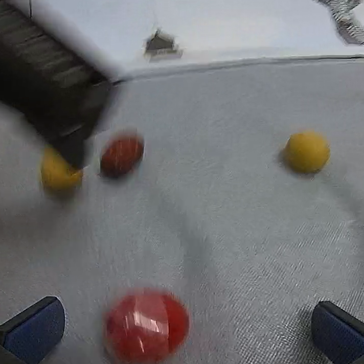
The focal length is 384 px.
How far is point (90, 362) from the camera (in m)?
0.139
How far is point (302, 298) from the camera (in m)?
0.156
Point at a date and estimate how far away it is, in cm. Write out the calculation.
Location: (121, 155)
Endpoints: (107, 177), (136, 133)
Apparent size = √((136 - 107)² + (177 - 133)²) = 53 px
Actual size ≈ 3.3 cm
Depth = focal length · actual size / apparent size = 384 · 3.3 / 53 = 23.9 cm
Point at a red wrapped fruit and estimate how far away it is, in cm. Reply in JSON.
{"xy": [147, 326], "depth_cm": 13.4}
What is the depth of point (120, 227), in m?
0.194
